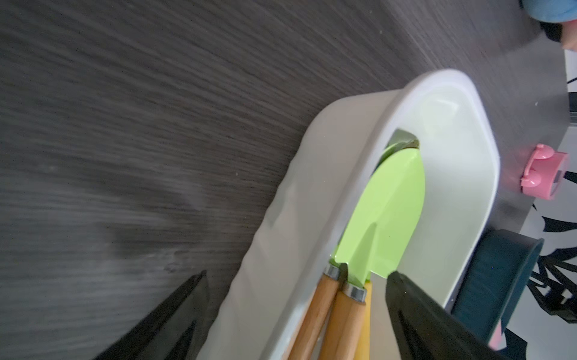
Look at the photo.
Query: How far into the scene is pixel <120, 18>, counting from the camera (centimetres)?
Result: Maybe 7.2 centimetres.
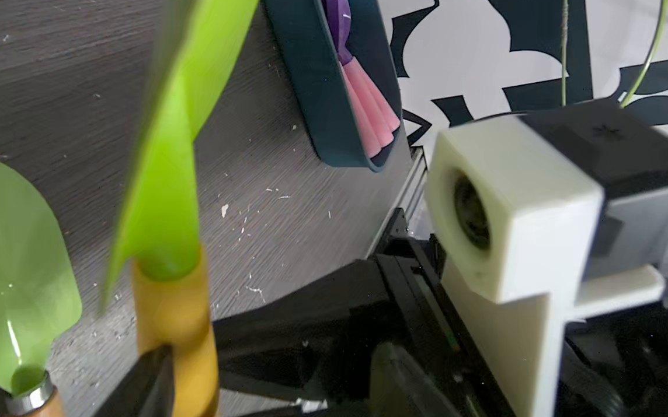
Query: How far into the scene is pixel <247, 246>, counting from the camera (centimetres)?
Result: Maybe 33.6 centimetres.
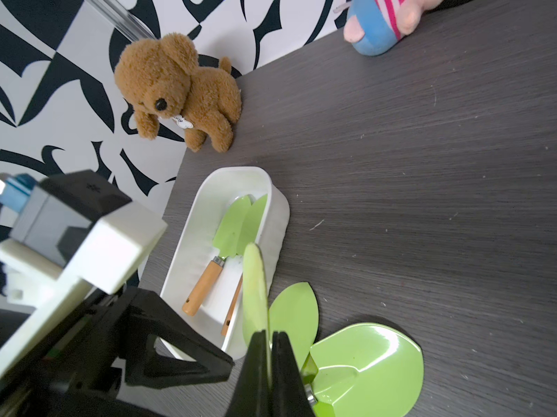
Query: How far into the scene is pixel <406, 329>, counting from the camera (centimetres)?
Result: Maybe 21.4 centimetres.
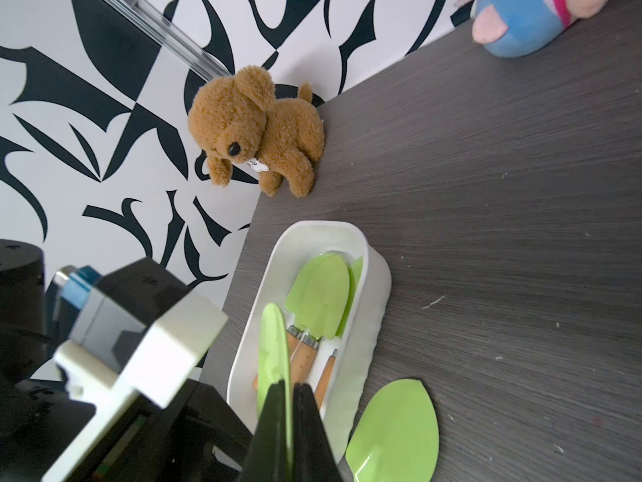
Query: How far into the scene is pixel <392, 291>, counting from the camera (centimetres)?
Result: Maybe 29.6 centimetres.
